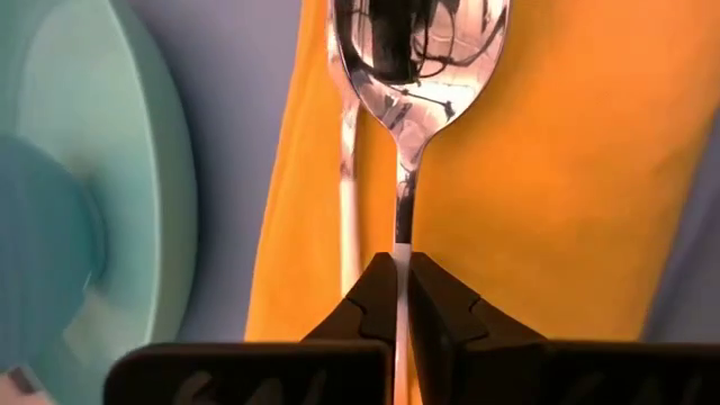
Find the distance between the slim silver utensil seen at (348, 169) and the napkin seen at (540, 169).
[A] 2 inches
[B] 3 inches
A
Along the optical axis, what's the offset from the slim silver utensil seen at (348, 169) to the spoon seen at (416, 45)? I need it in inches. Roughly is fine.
-1 inch
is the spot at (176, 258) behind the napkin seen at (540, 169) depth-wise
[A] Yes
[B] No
A
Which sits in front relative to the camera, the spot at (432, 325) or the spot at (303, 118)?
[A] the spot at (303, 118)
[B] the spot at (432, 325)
B
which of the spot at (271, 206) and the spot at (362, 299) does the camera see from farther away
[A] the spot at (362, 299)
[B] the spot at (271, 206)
B
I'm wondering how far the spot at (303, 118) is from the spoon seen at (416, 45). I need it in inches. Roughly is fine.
2 inches
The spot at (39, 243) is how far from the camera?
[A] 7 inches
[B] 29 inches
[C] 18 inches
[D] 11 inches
A
